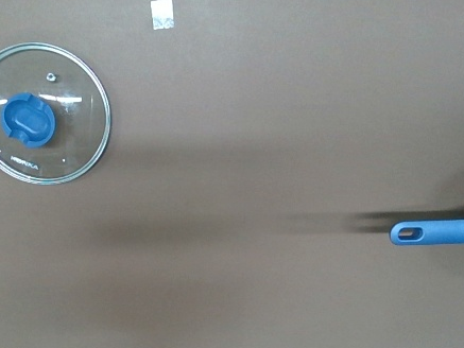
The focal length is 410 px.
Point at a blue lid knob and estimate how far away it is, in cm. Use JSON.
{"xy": [27, 118], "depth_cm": 47.2}
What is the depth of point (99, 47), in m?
0.480
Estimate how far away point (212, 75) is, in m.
0.493
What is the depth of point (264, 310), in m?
0.601
